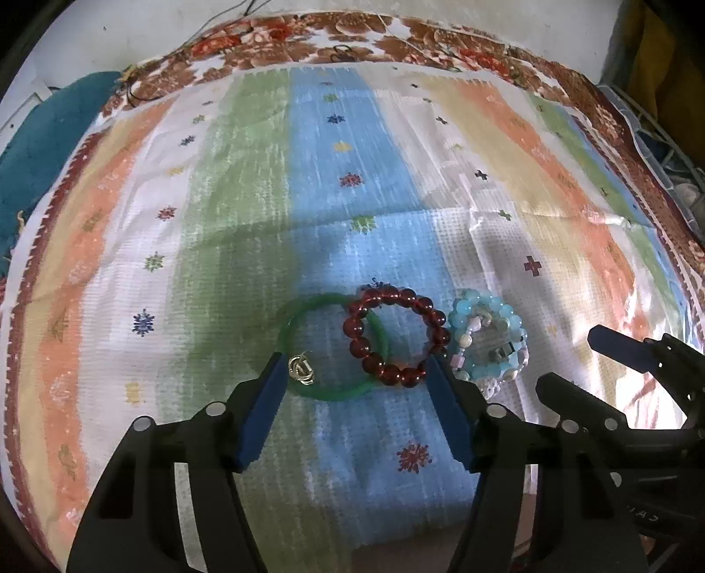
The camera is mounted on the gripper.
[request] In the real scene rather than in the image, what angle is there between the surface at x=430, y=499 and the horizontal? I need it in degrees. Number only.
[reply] 0
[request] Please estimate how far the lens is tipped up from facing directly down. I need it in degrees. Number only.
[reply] 25
